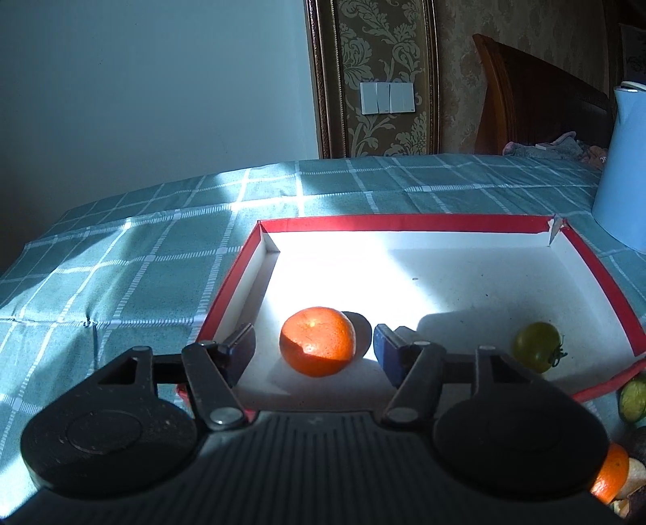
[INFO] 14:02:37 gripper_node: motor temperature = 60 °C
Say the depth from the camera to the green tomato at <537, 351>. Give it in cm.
14 centimetres
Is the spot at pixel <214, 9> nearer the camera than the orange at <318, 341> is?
No
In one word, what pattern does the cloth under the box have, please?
Checked
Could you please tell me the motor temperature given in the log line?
The motor temperature is 60 °C.
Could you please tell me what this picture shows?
A black gripper is in front of a shallow white box with a red rim, which holds an orange and a round green fruit on a cloth-covered surface.
